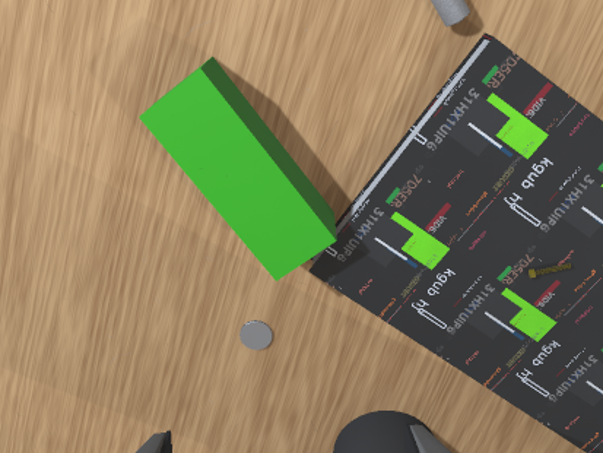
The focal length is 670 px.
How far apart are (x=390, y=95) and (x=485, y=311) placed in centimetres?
13.9

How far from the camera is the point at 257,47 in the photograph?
0.367 m

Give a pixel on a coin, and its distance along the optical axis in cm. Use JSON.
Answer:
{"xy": [256, 335], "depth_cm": 43.0}

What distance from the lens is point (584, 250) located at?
0.385 metres

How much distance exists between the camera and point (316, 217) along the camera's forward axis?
1.166 ft

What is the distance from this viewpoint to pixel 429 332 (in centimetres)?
40.6

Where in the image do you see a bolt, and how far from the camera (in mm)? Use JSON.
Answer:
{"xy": [546, 271], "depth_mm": 386}

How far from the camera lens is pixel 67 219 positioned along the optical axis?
406 millimetres

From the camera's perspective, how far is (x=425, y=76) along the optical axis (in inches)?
14.60

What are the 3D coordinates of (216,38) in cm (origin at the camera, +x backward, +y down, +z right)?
(-36.5, -10.2, -4.6)

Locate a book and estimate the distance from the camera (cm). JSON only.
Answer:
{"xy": [539, 206], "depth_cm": 37.6}

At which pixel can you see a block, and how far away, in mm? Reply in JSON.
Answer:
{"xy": [243, 170], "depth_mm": 347}

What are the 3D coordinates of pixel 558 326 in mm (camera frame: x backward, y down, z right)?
(-403, 59, 152)

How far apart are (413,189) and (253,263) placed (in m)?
0.109

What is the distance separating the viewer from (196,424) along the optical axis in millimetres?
459

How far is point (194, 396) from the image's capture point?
1.480 ft
